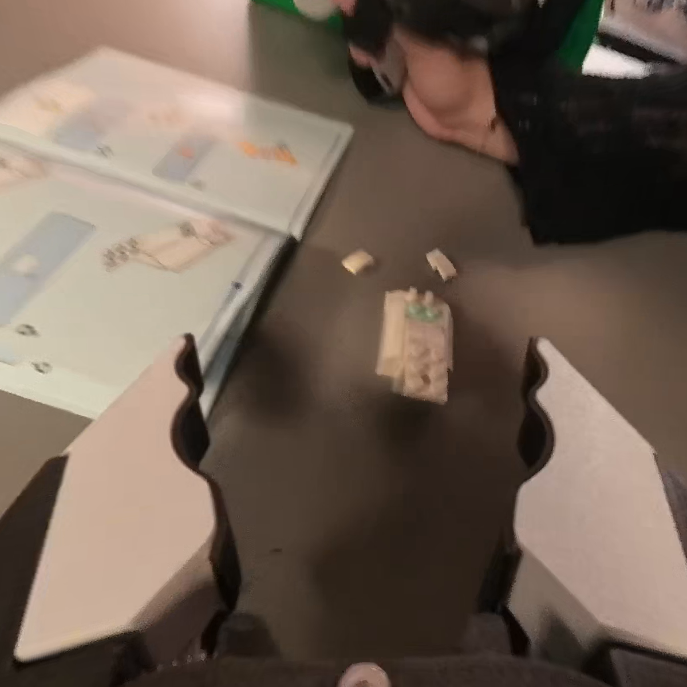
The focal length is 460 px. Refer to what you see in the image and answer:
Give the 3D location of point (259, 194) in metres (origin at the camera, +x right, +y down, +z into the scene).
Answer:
(-0.044, -0.079, 0.260)

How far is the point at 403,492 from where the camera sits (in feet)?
0.56

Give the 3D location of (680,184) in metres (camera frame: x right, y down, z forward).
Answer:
(0.218, -0.101, 0.294)

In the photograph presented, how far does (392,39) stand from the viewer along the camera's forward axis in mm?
269

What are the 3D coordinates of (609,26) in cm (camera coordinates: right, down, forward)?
(45.7, -53.7, 81.0)

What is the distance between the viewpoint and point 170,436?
91mm

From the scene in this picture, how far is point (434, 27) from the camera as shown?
0.800ft

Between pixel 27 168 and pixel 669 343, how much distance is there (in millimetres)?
321

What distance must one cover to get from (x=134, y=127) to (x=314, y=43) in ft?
0.64

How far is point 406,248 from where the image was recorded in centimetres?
25.8

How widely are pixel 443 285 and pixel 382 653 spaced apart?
0.563 ft

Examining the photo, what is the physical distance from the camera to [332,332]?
0.21m

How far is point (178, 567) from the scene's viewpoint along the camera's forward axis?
0.07 m

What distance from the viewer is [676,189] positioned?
295 mm

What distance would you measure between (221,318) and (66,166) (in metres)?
0.11

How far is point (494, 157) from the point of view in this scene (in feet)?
1.06
